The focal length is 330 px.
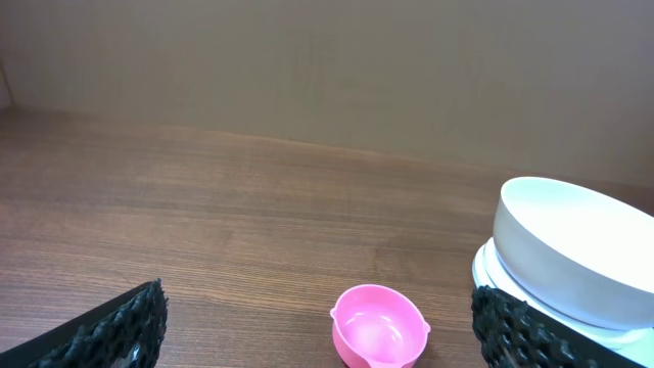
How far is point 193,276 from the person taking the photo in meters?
0.313

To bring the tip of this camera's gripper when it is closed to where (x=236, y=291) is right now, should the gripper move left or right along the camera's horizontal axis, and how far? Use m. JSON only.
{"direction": "left", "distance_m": 0.083}

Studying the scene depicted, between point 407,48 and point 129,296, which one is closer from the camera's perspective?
point 129,296

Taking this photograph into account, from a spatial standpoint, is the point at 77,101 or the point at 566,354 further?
the point at 77,101

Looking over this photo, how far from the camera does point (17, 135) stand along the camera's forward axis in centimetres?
49.3

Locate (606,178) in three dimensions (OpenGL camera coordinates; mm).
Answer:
(561, 13, -659)

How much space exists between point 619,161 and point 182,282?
2.593 ft

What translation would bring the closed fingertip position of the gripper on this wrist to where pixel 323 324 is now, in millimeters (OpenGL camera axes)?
(-3, -87, -192)

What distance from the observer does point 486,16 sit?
1.679 feet

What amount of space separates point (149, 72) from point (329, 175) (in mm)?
352

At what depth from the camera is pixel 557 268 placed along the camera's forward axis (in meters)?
0.257

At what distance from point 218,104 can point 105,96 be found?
19.7 cm

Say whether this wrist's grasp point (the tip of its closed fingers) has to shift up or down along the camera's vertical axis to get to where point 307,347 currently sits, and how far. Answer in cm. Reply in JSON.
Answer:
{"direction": "down", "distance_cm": 9.7}

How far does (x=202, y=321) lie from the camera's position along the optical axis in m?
0.273

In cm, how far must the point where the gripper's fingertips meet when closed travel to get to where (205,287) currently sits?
24.3

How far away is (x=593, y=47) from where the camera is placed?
534 millimetres

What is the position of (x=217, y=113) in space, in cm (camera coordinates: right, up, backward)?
(-19.8, 12.7, -59.3)

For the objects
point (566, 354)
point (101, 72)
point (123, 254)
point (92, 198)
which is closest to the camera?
point (566, 354)

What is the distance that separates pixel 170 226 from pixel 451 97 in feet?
1.593

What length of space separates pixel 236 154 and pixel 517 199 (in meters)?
0.402

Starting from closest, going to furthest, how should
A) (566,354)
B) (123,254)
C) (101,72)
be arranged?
(566,354) → (123,254) → (101,72)

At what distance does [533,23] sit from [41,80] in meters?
0.821

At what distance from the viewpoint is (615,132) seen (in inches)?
23.97

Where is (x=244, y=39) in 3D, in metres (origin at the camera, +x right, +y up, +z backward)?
(-0.133, 0.234, -0.530)

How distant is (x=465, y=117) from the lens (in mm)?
595

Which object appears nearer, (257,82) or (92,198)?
(92,198)

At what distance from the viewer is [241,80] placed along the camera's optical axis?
0.563 m
